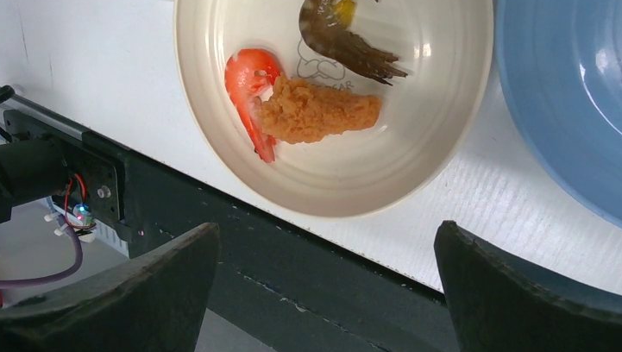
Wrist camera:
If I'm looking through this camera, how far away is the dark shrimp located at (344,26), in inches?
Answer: Around 8.3 in.
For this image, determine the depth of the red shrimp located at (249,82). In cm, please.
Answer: Around 25.3 cm.
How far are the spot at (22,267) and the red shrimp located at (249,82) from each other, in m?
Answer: Around 0.546 m.
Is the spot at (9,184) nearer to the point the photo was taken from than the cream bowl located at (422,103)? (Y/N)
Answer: N.
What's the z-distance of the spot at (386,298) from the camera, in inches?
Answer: Around 10.4 in.
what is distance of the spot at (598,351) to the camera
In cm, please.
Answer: Around 5.7 cm.
